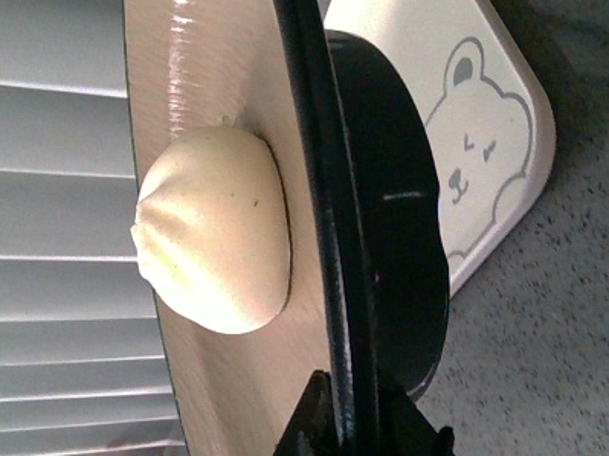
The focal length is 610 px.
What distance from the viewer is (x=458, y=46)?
0.30 metres

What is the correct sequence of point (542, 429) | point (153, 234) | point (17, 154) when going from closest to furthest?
point (153, 234), point (542, 429), point (17, 154)

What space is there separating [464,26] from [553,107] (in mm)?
79

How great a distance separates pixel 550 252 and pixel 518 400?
62mm

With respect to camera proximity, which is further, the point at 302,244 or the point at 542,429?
the point at 542,429

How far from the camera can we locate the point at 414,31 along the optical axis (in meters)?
0.34

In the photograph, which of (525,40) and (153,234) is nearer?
(153,234)

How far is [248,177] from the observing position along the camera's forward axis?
0.15m

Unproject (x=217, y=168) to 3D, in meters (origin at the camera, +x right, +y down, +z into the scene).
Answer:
(-0.021, -0.014, 0.148)

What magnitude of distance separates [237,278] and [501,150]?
0.16 meters

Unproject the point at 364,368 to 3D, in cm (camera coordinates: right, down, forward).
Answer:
(0.7, 1.7, 7.3)

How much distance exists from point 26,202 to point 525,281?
0.61m

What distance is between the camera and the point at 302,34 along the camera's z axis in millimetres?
70

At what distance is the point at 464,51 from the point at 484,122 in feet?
0.14

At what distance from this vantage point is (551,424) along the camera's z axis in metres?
0.23

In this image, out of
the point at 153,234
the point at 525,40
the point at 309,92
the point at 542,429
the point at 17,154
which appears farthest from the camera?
the point at 17,154

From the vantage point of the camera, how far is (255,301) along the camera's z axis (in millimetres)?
154

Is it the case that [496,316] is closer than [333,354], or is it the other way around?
[333,354]

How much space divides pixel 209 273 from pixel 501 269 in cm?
15.4

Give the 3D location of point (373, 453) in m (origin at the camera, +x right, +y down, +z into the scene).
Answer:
(0.009, 0.028, 0.076)

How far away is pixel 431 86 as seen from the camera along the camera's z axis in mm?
322

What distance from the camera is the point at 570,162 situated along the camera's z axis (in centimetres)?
22.6

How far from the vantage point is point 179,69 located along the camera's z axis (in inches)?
8.44
